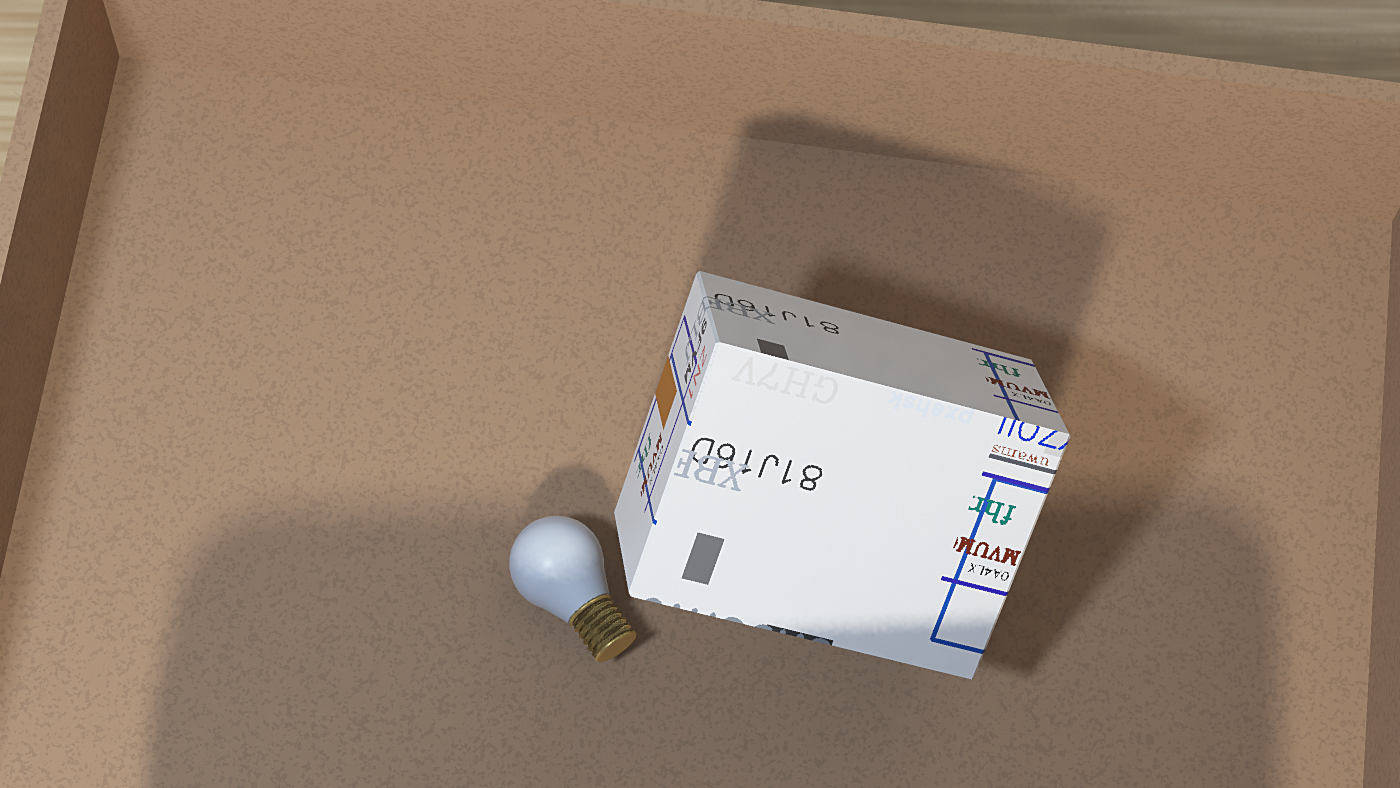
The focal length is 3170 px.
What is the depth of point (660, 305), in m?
0.93
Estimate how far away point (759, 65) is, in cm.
91.3
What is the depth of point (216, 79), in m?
0.96
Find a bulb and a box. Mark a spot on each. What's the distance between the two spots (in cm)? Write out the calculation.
Bulb: at (570, 582), depth ≈ 87.6 cm
Box: at (837, 477), depth ≈ 82.8 cm
Difference across the image ≈ 7.8 cm
Depth difference = 87.6 − 82.8 = 4.8 cm
Total distance = √(difference across the image² + depth difference²) = √(7.8² + 4.8²) = 9.2 cm
